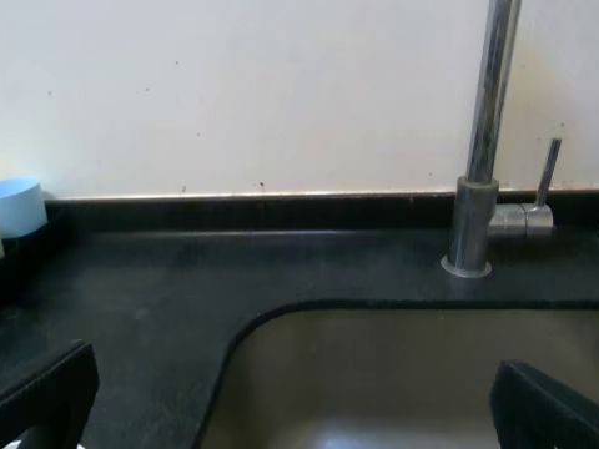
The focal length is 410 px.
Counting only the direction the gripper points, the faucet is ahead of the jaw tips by 29.5 cm.
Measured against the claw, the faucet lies right.
